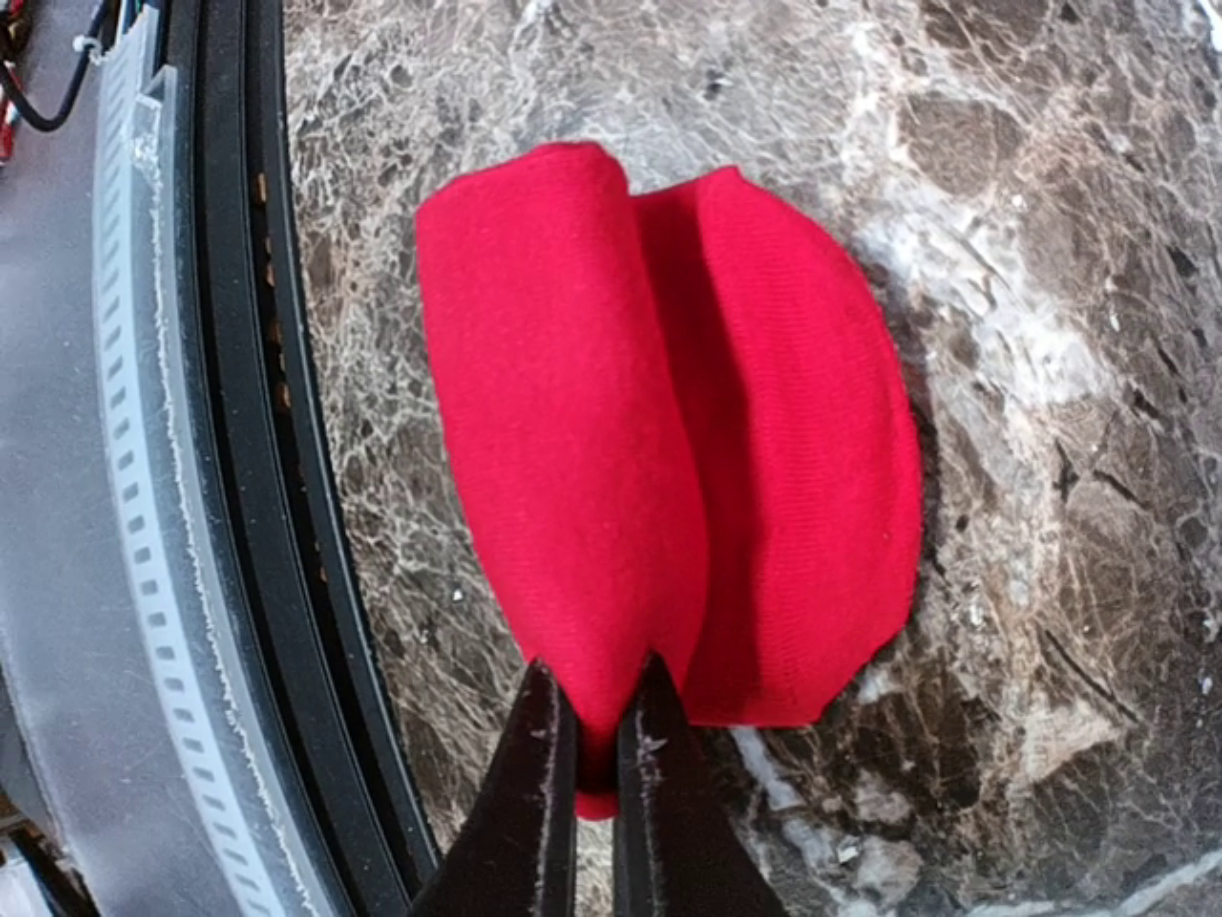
The width of the red socks is 58 mm.
Looking through the camera, the red socks is about 74 mm away.
